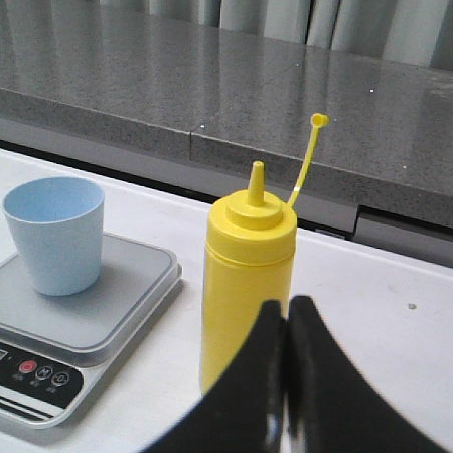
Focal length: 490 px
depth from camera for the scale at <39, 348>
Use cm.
39.2

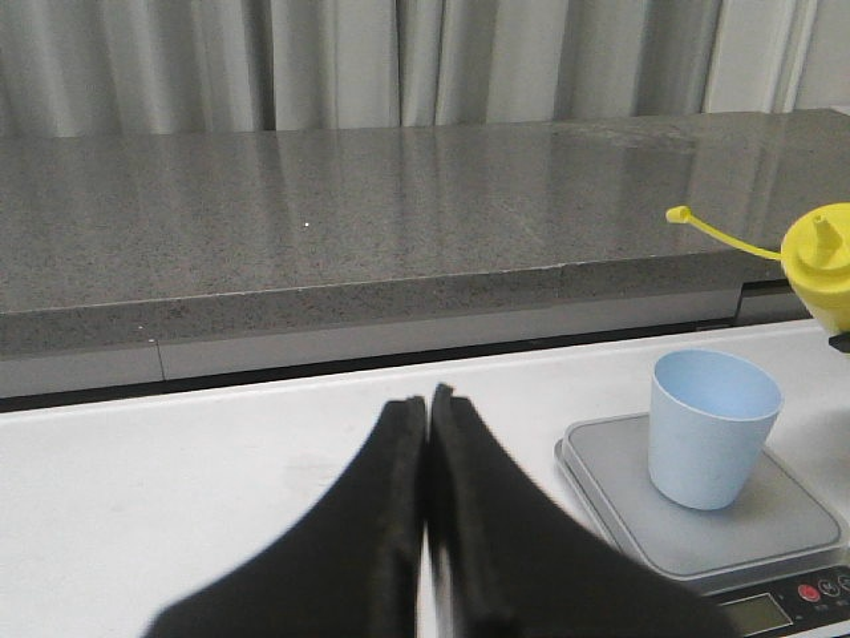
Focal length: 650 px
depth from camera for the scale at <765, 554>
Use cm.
38.9

